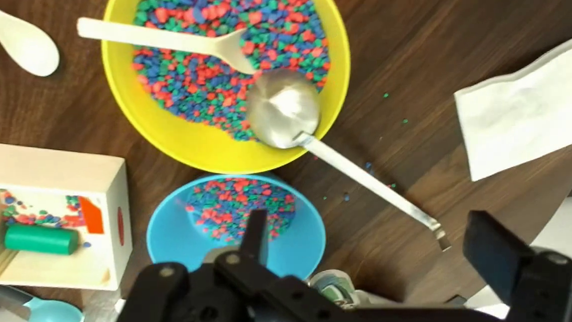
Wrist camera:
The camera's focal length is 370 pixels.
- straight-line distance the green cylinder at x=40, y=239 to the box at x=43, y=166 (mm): 100
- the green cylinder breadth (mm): 29
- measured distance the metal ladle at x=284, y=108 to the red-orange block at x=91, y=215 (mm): 233
